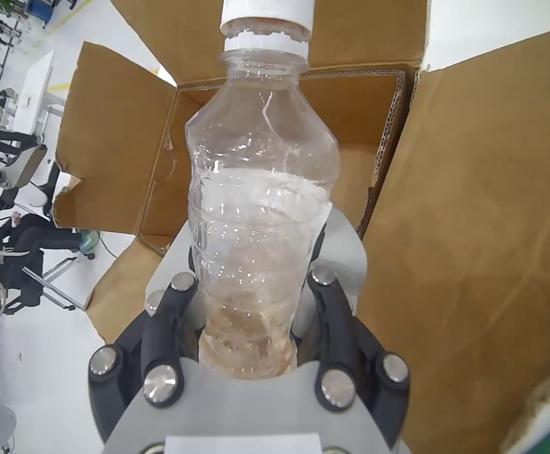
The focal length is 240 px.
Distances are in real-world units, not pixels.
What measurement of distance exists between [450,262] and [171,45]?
35.7 cm

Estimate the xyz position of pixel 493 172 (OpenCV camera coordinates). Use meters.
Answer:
(0.136, -0.034, 0.148)

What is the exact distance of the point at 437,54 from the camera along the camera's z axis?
302mm

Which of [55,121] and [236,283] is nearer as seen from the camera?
[236,283]

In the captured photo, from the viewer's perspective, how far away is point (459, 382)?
0.493 feet

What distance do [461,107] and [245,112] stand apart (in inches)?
6.64

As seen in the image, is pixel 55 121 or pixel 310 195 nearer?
pixel 310 195

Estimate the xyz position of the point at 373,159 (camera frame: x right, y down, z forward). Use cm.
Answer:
(13.6, -9.3, 33.8)

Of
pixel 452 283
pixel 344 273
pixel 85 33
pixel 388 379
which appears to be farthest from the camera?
pixel 85 33

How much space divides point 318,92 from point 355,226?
0.595 feet

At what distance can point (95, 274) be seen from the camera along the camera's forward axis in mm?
1890

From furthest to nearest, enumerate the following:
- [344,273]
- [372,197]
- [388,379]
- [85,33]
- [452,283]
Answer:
[85,33] > [372,197] > [452,283] > [344,273] > [388,379]

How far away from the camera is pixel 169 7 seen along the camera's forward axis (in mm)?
217

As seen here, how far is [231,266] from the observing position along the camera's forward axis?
0.082 m

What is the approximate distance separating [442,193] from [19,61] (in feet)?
27.218

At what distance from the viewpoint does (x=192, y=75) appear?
0.302m

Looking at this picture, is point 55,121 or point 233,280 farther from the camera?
point 55,121

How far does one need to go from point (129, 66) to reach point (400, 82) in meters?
0.319

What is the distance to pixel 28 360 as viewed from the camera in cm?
242.8

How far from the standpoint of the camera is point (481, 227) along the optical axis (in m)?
0.148

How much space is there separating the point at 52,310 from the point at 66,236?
129.7 cm

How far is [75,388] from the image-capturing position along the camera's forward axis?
1.884 m

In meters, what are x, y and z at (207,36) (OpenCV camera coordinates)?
(-0.071, -0.201, 0.234)
